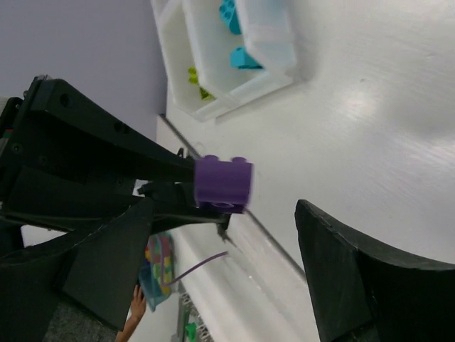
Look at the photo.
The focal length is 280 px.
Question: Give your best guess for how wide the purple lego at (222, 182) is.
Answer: about 0.030m

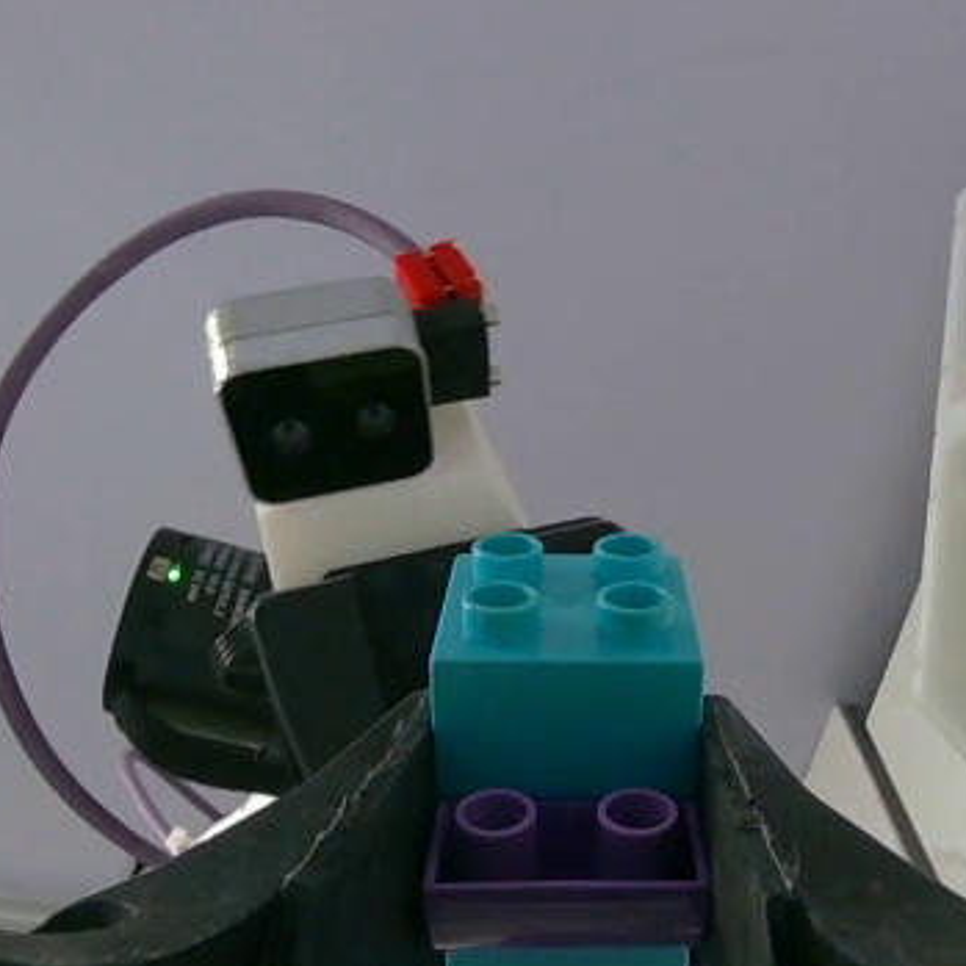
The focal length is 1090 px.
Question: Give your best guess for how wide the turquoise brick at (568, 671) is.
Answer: about 0.030m

